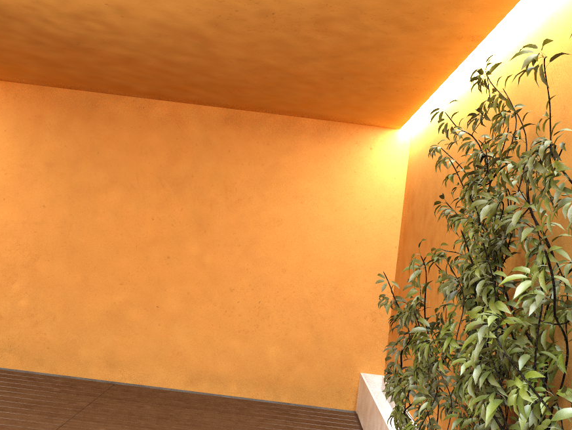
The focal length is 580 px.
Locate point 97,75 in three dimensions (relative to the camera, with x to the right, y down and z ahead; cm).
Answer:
(-177, -131, 550)

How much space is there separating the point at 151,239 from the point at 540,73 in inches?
192

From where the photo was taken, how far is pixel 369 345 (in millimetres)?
6091

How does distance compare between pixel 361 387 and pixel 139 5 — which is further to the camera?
pixel 361 387

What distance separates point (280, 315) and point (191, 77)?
2.58 m

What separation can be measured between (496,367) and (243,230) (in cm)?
414

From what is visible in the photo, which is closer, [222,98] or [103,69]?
[103,69]

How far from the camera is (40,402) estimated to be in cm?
514

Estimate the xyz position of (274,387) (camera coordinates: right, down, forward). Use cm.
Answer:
(-12, 180, 609)

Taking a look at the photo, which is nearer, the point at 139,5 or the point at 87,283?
the point at 139,5

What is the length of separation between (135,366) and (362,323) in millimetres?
2418

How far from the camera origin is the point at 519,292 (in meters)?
1.71

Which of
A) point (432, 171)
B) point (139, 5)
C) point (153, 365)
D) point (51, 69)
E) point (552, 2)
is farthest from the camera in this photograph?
point (153, 365)

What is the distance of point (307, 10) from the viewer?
11.0 ft

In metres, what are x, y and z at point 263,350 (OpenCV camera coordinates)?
(-0.24, 1.42, 6.10)

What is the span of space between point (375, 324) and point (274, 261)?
4.10 ft

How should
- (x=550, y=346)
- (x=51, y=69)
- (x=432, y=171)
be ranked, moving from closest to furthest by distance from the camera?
(x=550, y=346), (x=432, y=171), (x=51, y=69)

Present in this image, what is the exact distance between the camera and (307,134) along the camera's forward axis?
621 cm

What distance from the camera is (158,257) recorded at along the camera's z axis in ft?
20.2

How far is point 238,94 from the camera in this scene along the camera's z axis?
5572mm

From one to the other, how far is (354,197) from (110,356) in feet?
10.0

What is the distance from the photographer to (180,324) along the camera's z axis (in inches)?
241

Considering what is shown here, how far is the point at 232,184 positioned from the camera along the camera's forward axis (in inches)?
244
